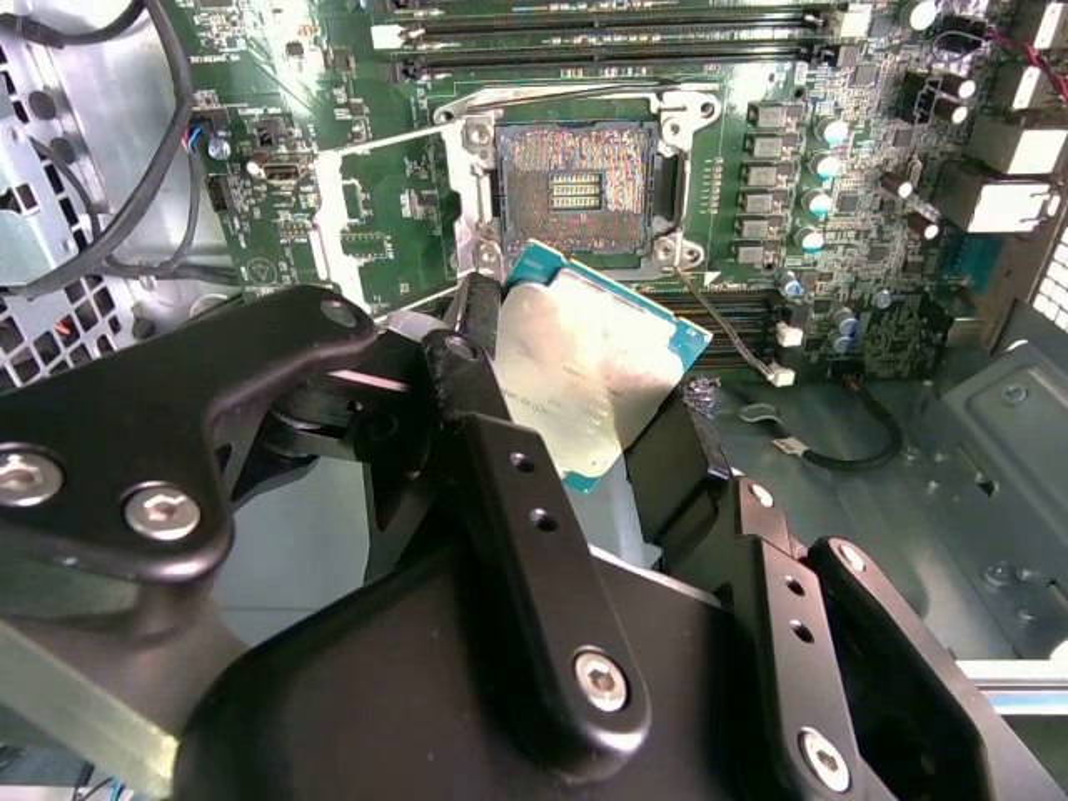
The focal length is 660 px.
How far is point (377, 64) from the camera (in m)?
0.231
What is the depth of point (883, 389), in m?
0.294
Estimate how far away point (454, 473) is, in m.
0.090
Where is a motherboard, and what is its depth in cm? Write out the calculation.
Pixel: (818, 159)
Edge pixels: (209, 190), (1057, 190)
Span in the image = 1057 - 209 = 848 px
Real span ~ 30.6 cm
Distance = focal length * real span / span in the image = 660 * 30.6 / 848 = 23.8 cm
